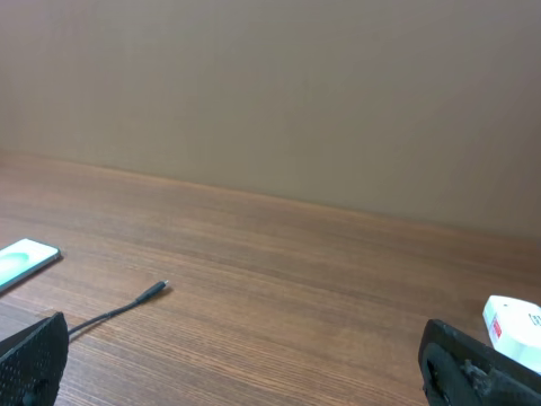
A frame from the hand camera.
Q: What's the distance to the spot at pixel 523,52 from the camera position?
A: approximately 0.485 m
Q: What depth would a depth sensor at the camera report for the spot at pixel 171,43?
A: approximately 0.596 m
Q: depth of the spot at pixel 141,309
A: approximately 0.366 m
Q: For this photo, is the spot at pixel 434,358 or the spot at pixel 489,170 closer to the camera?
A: the spot at pixel 434,358
